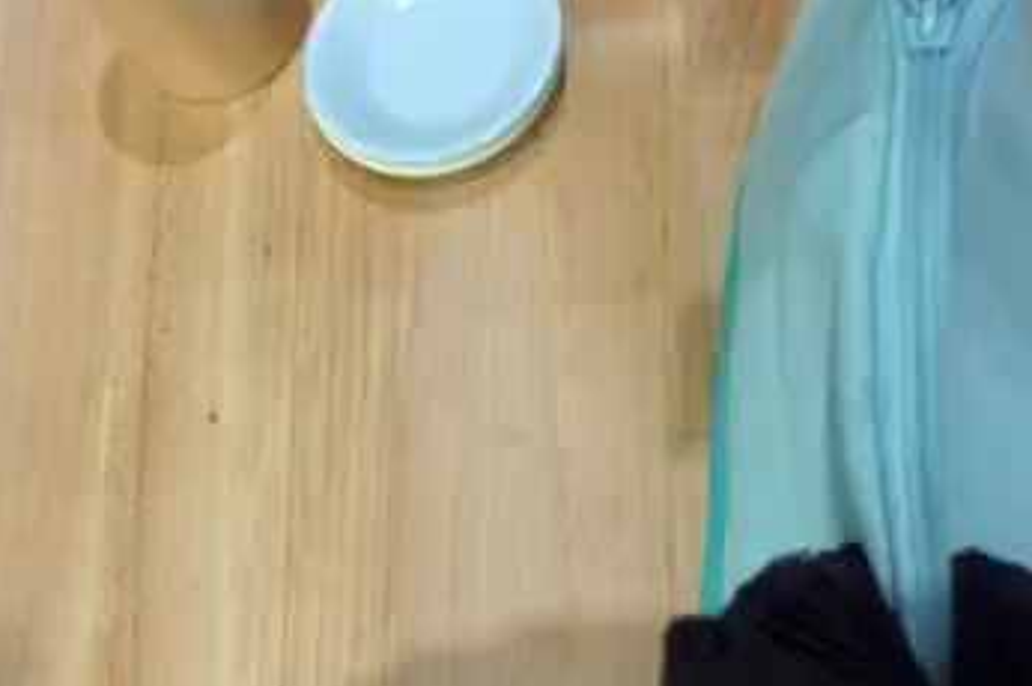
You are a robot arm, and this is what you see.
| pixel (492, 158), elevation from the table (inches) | 0.0 |
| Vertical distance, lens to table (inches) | 10.9 |
